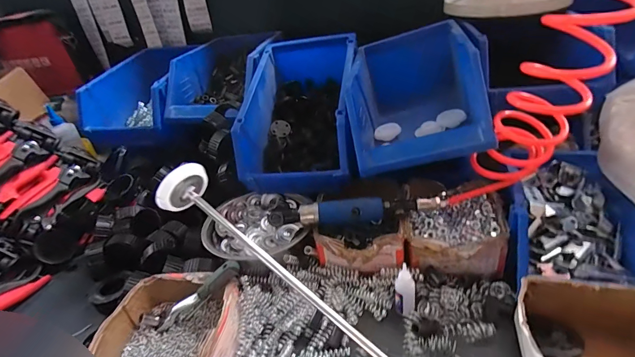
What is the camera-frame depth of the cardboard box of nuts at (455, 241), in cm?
53.5
